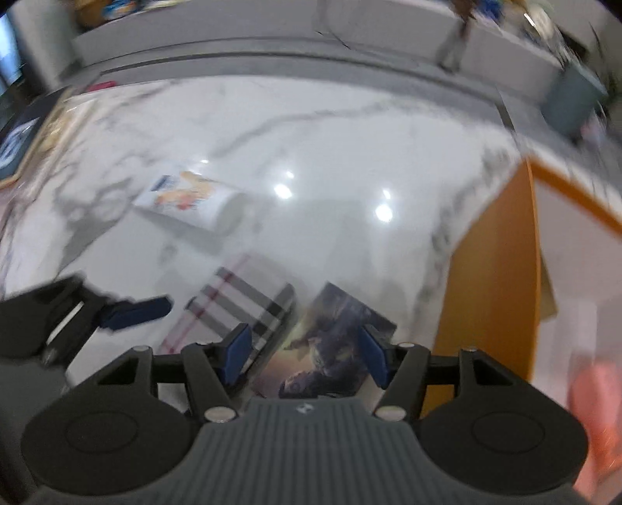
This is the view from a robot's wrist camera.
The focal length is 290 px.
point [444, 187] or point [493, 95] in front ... Point [444, 187]
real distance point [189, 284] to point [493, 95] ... 1493 mm
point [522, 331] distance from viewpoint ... 92 mm
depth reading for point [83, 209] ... 255 mm
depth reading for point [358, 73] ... 1023 mm
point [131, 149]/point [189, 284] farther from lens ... Point [131, 149]
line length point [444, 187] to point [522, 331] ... 196 mm
